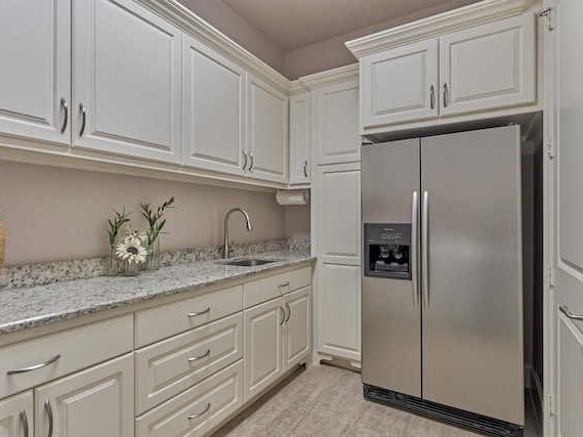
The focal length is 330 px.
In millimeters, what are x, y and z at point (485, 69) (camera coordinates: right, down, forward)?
(1099, -849, 1866)

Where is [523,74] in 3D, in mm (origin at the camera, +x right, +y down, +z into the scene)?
(1246, -778, 1771)

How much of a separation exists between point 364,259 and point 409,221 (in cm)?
38

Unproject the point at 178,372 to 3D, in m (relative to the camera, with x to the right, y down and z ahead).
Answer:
(-0.51, 0.70, 1.48)

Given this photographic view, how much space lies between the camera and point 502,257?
177cm

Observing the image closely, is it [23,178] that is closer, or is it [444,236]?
[23,178]

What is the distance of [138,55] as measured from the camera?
158 cm

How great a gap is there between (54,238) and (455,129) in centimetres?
234

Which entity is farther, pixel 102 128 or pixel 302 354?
pixel 302 354

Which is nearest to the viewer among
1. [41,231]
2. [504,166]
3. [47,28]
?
[47,28]

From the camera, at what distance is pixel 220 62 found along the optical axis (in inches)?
81.1

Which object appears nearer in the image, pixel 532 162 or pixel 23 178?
pixel 23 178

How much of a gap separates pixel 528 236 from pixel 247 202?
2.15m

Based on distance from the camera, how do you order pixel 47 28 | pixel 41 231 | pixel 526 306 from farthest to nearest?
pixel 526 306 > pixel 41 231 > pixel 47 28

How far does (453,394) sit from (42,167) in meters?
2.46

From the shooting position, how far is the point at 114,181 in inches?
71.1

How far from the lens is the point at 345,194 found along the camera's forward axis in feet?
8.23

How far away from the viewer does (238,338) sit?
6.04 ft

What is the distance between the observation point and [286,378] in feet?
8.03

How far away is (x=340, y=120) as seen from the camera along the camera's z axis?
2.56 meters

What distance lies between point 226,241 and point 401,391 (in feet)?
5.07

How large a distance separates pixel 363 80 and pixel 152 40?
1.32 m

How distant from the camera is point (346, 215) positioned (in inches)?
98.4
